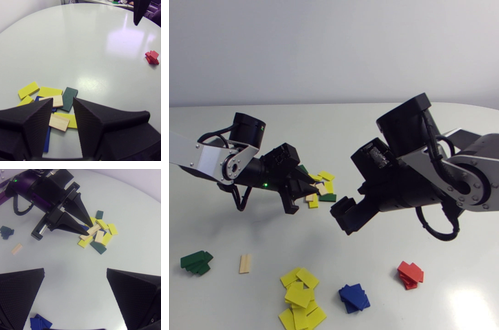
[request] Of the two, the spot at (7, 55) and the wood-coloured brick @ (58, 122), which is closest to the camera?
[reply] the wood-coloured brick @ (58, 122)
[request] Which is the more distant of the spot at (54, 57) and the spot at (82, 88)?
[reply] the spot at (54, 57)
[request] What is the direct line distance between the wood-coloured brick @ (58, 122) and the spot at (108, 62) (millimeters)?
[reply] about 166 millimetres
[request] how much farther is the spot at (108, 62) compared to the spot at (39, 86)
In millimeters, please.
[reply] about 42 millimetres
